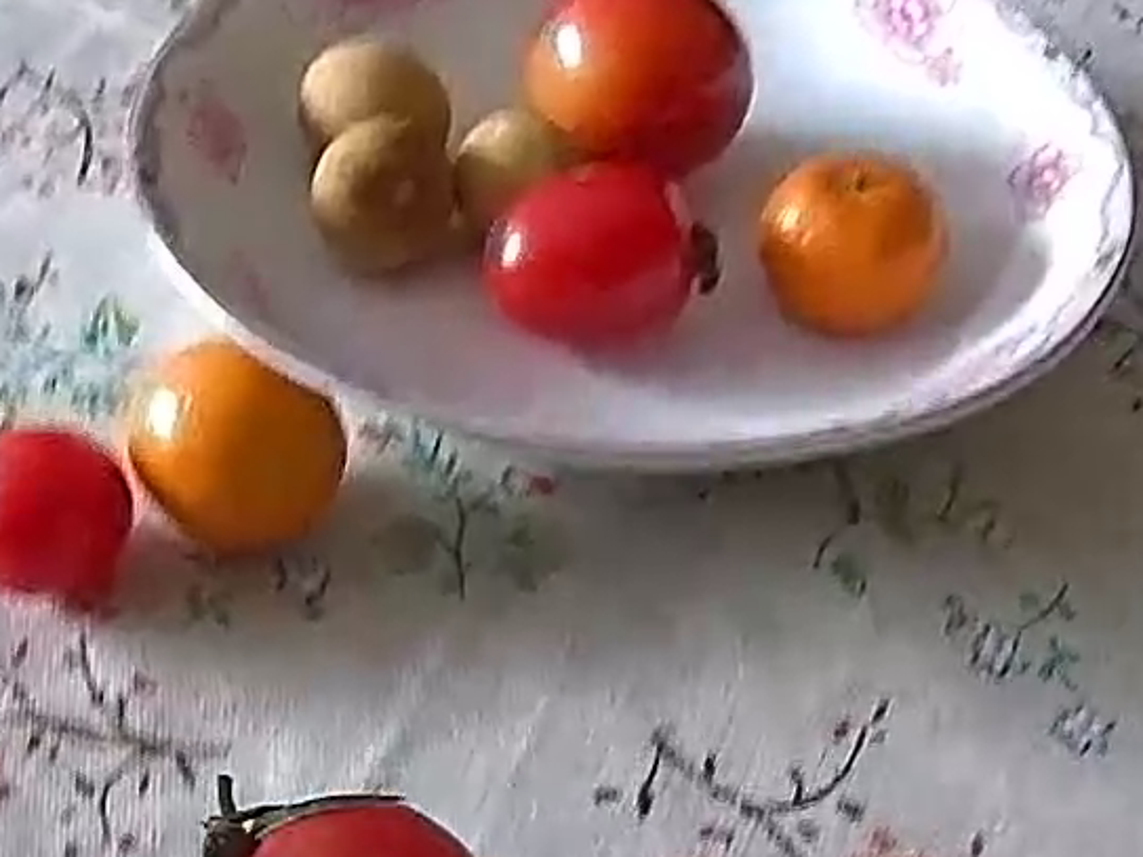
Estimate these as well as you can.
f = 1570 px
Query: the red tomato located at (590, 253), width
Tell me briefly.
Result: The estimated width of the red tomato located at (590, 253) is 1.3 in.
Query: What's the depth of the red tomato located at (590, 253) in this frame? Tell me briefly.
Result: The range from the camera to the red tomato located at (590, 253) is 9.7 in.
